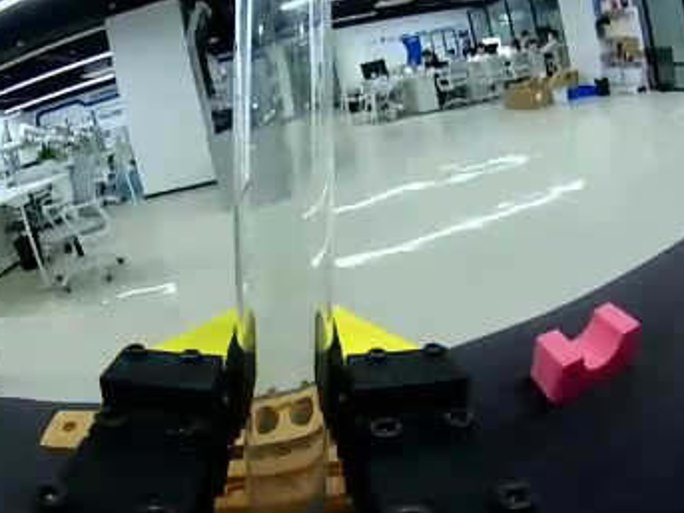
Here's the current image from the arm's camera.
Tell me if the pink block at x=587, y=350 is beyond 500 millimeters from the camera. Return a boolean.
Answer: false
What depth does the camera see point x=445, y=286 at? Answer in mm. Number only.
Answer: 2046
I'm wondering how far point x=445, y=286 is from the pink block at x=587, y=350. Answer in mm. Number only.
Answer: 1798
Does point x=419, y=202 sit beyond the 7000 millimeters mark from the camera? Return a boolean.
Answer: false
